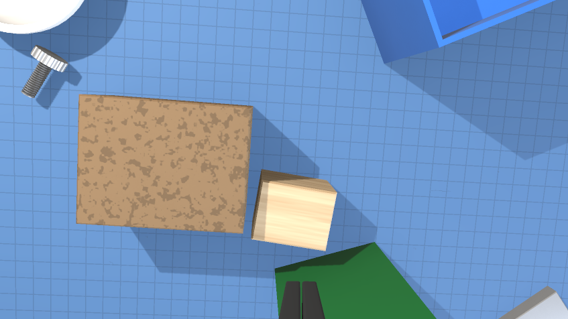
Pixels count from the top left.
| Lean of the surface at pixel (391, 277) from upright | 0° |
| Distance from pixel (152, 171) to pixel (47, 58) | 9.5 cm |
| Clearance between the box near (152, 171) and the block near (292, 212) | 0.5 cm |
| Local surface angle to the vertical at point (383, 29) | 0° |
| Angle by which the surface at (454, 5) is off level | 0° |
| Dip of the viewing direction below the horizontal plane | 82° |
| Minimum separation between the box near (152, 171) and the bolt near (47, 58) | 2.9 cm |
